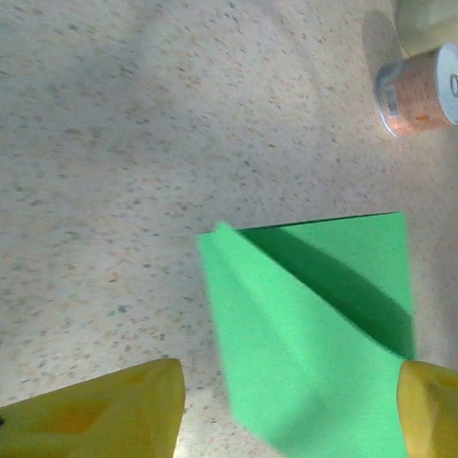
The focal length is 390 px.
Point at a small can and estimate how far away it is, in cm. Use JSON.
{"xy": [424, 90], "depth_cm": 35.1}
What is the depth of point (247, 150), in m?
0.268
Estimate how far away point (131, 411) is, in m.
0.067
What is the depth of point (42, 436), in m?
0.060
